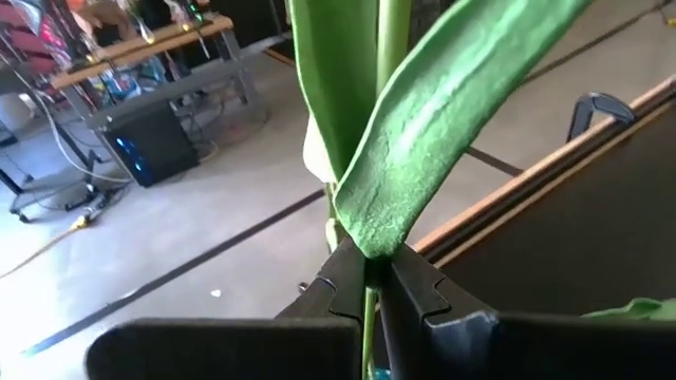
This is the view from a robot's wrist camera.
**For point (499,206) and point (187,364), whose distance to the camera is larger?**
point (499,206)

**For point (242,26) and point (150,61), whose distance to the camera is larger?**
point (242,26)

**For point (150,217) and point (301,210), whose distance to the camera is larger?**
point (150,217)

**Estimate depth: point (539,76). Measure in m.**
2.51

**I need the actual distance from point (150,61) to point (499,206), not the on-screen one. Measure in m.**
2.83

